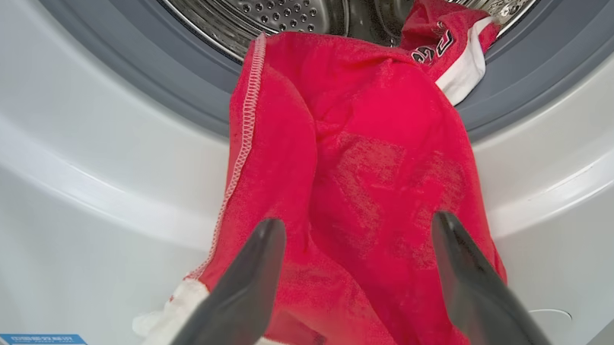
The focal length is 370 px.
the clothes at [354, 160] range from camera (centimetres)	21
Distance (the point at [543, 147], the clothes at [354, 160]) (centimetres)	12
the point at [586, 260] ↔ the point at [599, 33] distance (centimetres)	18
